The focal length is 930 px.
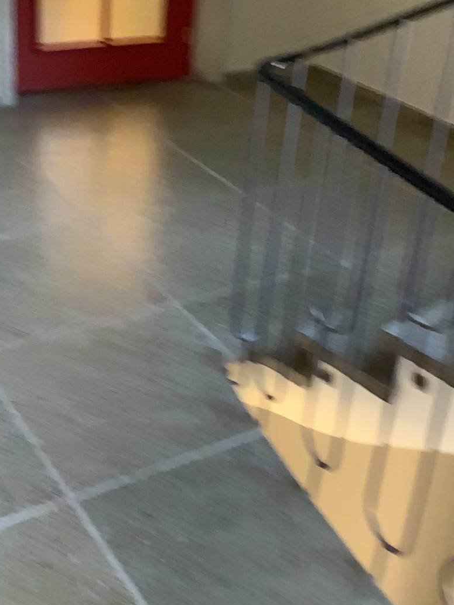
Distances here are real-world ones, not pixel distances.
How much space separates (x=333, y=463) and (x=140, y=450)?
0.51 m

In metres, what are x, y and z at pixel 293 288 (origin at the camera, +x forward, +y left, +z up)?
(3.21, -0.23, 0.05)

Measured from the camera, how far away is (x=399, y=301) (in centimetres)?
312

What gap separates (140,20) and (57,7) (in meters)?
0.49

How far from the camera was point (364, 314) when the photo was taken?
307 cm

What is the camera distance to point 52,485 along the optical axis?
229cm

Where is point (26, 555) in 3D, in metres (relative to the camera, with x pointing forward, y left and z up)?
(2.08, 0.44, -0.56)

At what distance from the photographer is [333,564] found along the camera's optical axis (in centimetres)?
215

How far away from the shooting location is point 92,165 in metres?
4.05

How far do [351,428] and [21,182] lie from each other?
2176 mm

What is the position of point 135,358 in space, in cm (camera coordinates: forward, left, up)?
(280, 27, -17)

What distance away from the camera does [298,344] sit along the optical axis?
271 cm

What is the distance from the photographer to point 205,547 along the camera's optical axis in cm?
216

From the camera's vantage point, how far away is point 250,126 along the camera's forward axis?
4.63 meters

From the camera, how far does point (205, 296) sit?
123 inches
